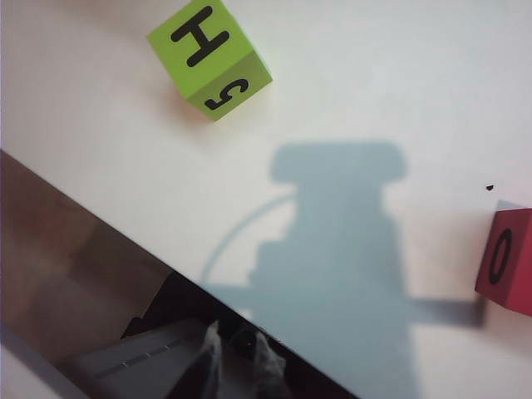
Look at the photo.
The red block at (504,273) lies roughly 16 centimetres from the fingertips.
In the photo, the green block at (213,64) is found to the left of the gripper.
The gripper's vertical error to the green block at (213,64), expressed in its own frame, is 3 centimetres up.
Along the tool axis, the green block at (213,64) sits beyond the tool tip by 17 centimetres.
